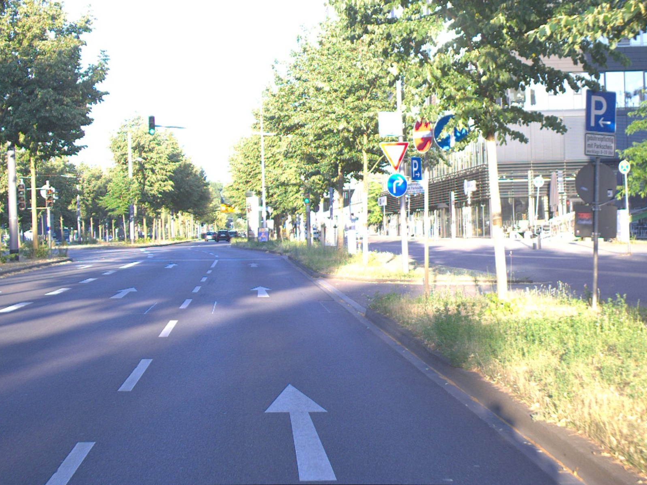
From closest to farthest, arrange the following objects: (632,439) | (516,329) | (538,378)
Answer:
(632,439), (538,378), (516,329)

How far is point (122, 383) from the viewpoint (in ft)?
43.3

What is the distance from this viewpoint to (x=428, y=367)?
14.8 meters

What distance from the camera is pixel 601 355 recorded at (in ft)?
40.8

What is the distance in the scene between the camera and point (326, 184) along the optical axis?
56.8m

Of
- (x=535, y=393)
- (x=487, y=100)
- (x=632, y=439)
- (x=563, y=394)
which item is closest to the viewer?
(x=632, y=439)

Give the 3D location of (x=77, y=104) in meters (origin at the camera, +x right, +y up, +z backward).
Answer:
(-8.40, 4.69, -47.38)

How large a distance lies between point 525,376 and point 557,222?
214ft

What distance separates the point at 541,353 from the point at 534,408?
2262mm

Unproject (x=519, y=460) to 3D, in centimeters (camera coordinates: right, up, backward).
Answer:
(125, -139, -885)

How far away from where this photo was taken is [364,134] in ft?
126

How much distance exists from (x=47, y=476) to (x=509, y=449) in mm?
3028

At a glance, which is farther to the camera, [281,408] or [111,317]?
[111,317]

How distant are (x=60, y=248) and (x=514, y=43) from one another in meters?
41.9

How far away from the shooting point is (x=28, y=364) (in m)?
15.2

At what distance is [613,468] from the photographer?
777 cm

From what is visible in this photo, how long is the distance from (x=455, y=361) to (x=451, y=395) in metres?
1.15

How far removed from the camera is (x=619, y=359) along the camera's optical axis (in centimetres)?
1251

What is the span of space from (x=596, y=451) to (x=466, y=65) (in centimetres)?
1209

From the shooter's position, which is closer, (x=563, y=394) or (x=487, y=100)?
(x=563, y=394)

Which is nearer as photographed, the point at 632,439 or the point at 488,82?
the point at 632,439

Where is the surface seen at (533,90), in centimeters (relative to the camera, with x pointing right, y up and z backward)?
(285, 205, -1883)

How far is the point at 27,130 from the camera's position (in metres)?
46.9
